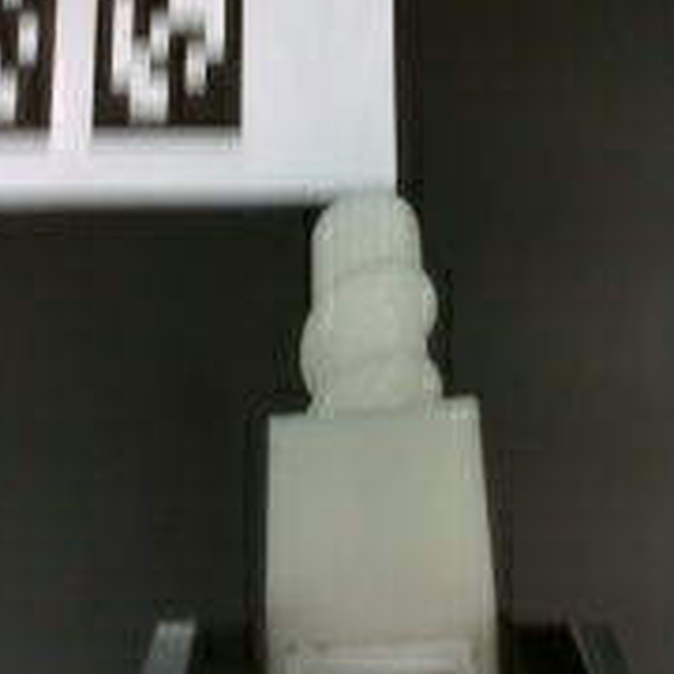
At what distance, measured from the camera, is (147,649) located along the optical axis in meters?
0.17

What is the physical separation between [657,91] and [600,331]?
1.99 inches

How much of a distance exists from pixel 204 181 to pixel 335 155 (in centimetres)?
4.3

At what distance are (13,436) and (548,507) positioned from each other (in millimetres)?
165

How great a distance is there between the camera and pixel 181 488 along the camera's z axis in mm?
181

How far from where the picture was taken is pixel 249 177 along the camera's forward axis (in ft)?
0.63

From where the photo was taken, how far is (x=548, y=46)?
0.650ft

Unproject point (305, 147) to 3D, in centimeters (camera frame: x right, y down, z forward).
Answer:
(-1.0, -3.5, 19.4)

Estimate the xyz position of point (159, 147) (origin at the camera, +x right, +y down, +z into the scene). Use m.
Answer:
(-0.058, -0.035, 0.193)

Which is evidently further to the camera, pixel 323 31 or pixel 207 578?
pixel 323 31

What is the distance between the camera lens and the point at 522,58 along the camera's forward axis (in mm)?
198

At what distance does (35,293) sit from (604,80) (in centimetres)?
18.8

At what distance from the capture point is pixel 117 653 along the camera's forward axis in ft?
0.57

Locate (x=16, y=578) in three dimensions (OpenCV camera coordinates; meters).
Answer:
(-0.096, 0.041, 0.178)

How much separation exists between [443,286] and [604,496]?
6.1 cm

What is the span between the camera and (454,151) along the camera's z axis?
19.4cm

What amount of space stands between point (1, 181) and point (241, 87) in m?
0.08

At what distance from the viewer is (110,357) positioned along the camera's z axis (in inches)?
7.29

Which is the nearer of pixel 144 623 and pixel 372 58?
pixel 144 623

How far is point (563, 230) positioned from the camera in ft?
0.63
